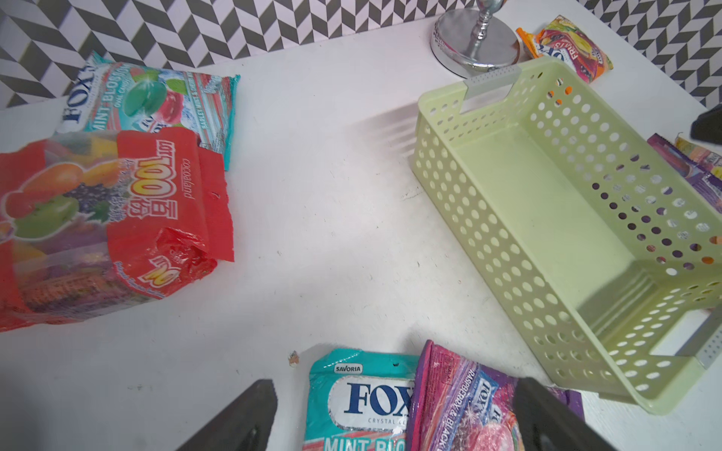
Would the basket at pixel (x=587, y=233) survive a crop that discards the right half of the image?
No.
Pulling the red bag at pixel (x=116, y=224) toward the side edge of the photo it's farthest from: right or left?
Right.
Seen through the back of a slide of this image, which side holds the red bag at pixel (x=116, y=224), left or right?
Right.
